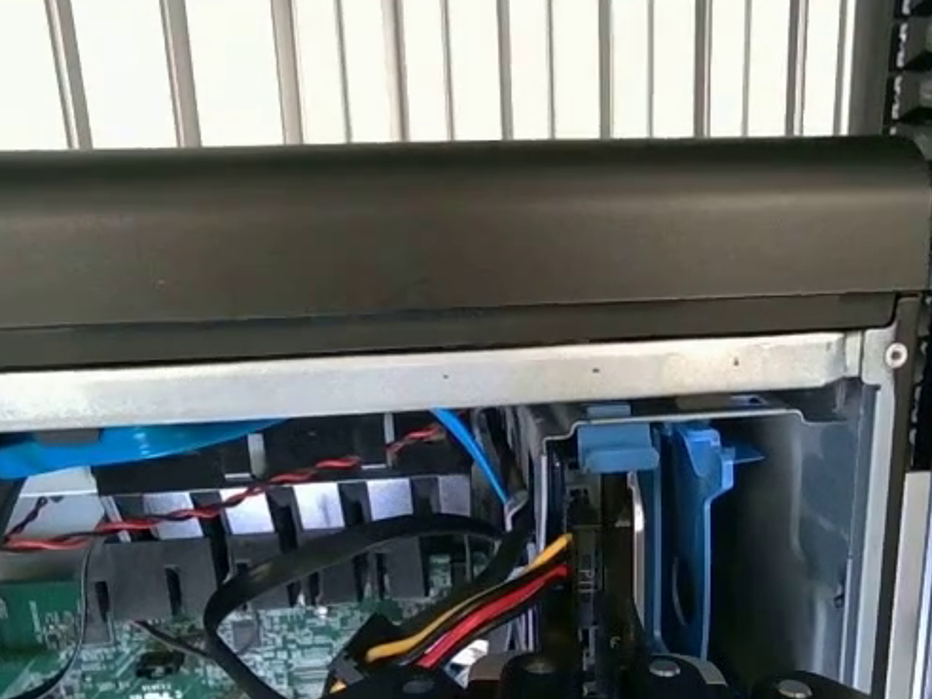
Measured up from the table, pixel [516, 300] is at 0.179 metres.
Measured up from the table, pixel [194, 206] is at 0.177 metres.
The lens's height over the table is 0.316 metres.
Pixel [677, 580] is 0.121 metres above the table.
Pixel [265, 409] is 0.177 metres above the table.
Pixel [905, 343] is 0.176 metres above the table.
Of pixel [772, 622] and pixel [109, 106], pixel [109, 106] is lower.
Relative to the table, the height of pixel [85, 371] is 0.177 metres.
